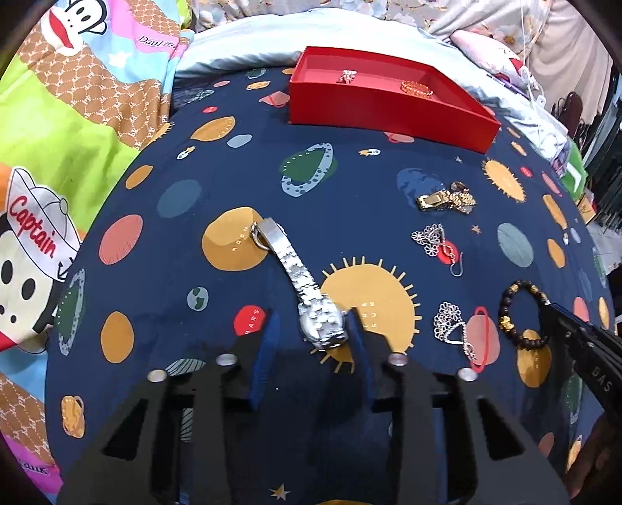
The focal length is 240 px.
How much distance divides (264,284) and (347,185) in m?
0.099

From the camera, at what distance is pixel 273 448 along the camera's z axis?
0.088 m

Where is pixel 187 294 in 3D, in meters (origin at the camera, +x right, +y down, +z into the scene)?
(-0.075, 0.025, 0.129)

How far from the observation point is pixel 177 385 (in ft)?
0.212

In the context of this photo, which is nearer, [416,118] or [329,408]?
[329,408]

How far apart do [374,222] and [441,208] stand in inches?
2.54

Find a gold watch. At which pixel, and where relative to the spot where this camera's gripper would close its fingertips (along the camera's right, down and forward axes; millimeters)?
(447, 200), offset (108, -76, 33)

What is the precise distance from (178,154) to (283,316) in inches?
7.66

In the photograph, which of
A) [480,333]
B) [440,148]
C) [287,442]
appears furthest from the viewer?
[440,148]

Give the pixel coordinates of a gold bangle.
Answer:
(417, 87)

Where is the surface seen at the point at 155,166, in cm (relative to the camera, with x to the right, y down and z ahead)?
(-15.7, -8.7, 19.4)

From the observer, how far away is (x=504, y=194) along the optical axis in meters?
0.189

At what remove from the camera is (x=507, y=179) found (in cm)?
20.5

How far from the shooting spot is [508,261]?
14.9 cm

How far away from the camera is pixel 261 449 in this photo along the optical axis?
8.8 centimetres

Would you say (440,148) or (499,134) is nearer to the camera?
(440,148)

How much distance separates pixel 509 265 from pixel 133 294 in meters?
0.284

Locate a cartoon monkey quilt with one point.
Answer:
(78, 117)

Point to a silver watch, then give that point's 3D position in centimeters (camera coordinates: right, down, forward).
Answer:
[307,295], at (-0.2, 2.3, 12.8)

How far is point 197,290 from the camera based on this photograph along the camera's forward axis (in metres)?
0.131

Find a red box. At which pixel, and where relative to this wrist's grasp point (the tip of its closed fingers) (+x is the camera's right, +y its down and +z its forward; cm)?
(389, 113), offset (7.8, -17.4, 7.1)

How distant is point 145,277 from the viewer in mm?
133
